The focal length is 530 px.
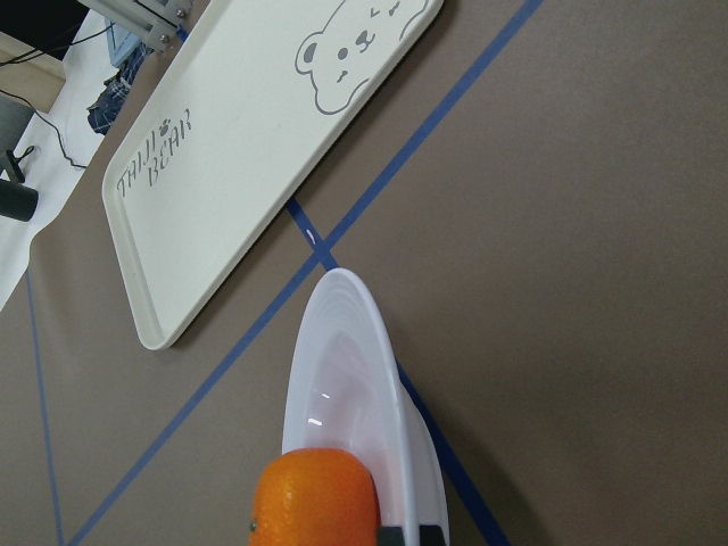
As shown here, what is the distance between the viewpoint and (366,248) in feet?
1.08

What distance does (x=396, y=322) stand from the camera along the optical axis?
0.30 meters

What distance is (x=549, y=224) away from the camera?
259 mm

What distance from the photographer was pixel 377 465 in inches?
9.28

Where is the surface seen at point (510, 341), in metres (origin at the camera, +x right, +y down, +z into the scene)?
(0.071, 0.035, 0.259)

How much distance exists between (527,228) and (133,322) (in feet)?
1.25

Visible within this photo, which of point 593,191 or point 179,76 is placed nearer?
point 593,191

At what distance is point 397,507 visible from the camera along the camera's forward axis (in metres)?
0.14

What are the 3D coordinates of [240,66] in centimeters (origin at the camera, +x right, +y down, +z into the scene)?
(-11.2, -18.4, 47.3)

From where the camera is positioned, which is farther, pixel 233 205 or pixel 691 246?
pixel 233 205

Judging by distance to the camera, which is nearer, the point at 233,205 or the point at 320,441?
the point at 320,441

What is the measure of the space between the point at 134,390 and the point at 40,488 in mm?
190

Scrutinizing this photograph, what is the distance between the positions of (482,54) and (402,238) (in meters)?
0.12

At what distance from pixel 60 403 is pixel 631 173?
1.874 feet

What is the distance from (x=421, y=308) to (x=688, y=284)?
13.0cm

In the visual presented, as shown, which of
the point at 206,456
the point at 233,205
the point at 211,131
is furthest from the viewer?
the point at 211,131

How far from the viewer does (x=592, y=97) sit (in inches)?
10.25

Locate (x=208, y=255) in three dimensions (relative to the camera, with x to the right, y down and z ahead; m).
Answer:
(-0.130, -0.013, 0.436)

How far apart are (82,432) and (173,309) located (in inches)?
6.87

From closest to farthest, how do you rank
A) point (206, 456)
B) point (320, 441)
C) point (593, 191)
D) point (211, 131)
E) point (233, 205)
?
point (593, 191), point (320, 441), point (206, 456), point (233, 205), point (211, 131)

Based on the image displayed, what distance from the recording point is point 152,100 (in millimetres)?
551

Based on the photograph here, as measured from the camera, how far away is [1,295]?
1082 mm

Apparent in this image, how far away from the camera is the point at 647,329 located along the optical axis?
22.2 centimetres
